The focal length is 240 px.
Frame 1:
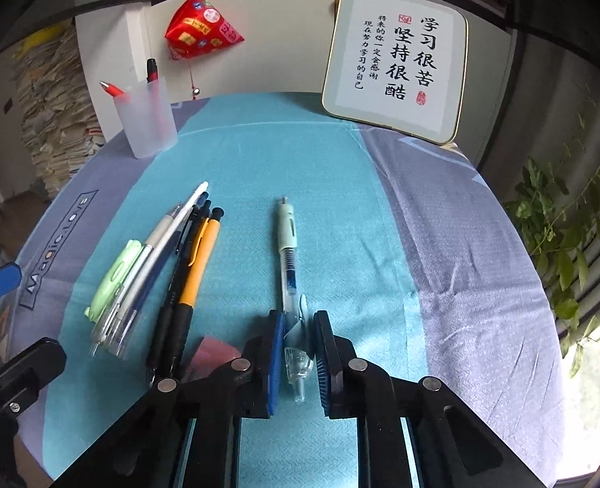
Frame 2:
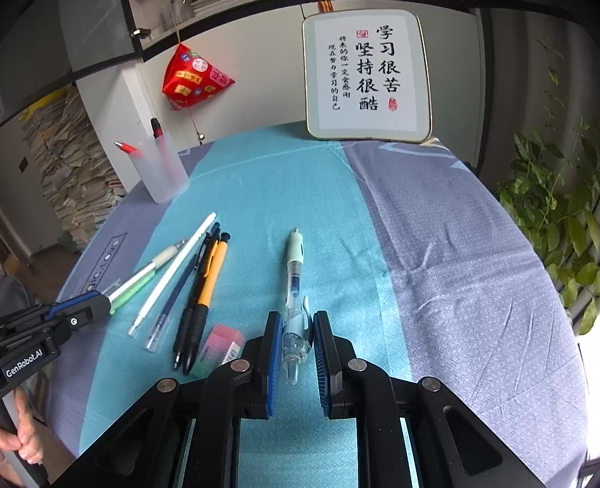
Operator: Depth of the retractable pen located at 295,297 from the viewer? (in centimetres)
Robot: 14.0 cm
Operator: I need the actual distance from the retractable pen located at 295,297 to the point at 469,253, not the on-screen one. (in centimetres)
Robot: 13.8 cm
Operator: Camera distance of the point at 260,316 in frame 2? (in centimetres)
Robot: 15.7 cm
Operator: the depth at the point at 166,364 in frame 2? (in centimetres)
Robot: 13.9 cm
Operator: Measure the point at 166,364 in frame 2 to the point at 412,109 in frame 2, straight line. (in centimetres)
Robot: 40.6 cm
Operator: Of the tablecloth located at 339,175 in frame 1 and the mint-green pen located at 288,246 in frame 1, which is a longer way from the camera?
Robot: the tablecloth
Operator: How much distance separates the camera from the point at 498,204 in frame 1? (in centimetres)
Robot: 19.9 cm
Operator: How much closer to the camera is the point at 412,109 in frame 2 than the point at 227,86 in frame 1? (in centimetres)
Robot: 27.3 cm
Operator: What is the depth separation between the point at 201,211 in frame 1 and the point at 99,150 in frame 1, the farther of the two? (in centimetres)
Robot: 12.4 cm
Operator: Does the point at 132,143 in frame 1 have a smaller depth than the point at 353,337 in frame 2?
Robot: no
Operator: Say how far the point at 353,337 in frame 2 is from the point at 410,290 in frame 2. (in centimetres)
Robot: 5.0 cm
